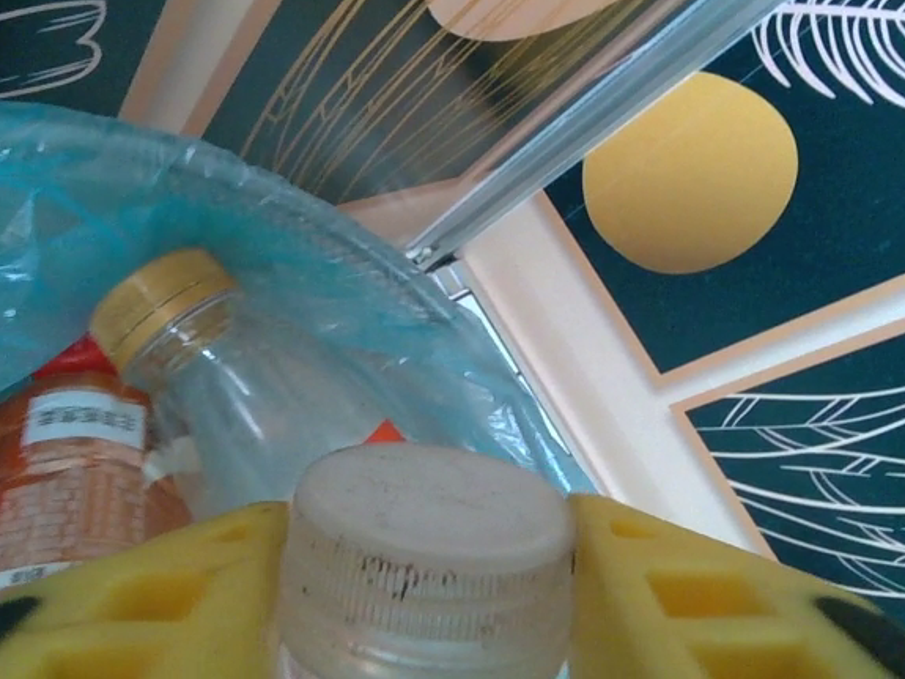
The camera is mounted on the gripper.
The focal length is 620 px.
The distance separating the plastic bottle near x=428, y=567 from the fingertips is 22 millimetres.
